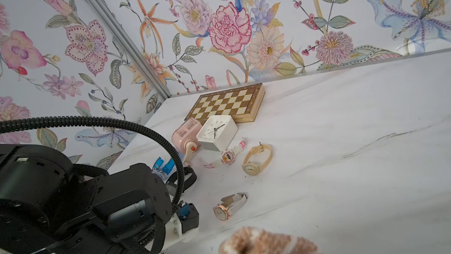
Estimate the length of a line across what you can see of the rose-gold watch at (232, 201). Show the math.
Physical size ≈ 6.5 cm
Edge pixels: (217, 217), (242, 192)
Apparent size = √((242 - 217)² + (217 - 192)²) = 35 px
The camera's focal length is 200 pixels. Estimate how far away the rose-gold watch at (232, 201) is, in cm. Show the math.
Depth = focal length × physical size / apparent size = 200 × 6.5 / 35 = 37.1 cm
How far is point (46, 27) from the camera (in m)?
0.641
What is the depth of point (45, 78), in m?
0.643
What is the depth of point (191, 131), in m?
0.543
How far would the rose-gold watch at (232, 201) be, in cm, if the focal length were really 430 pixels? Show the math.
Depth = focal length × physical size / apparent size = 430 × 6.5 / 35 = 79.9 cm
